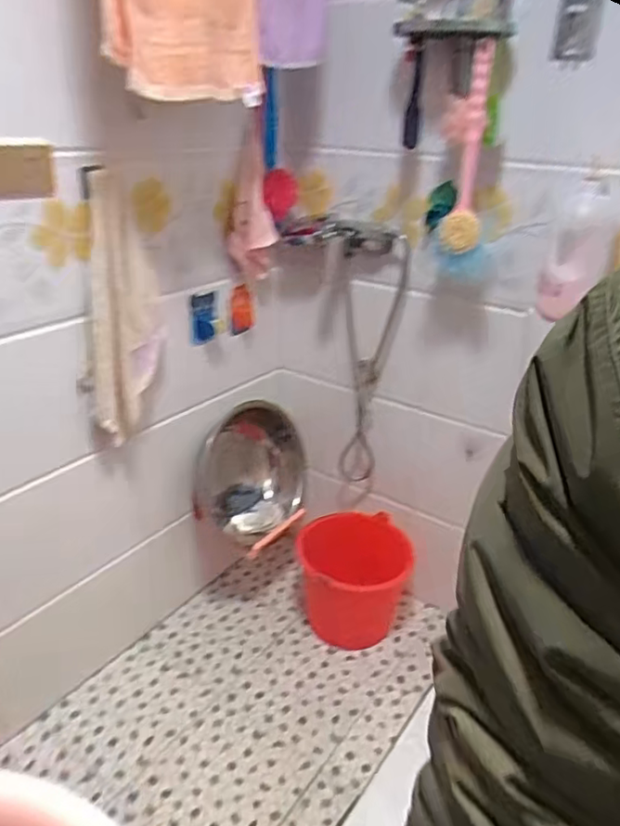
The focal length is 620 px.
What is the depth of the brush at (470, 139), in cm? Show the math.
Edges: (477, 42), (459, 254)
True size across the view: about 43.0 cm
Size in pixels = sqrt((477 - 459)^2 + (254 - 42)^2) = 213 px
Depth = focal length * true size / size in pixels = 620 * 43.0 / 213 = 125.2 cm
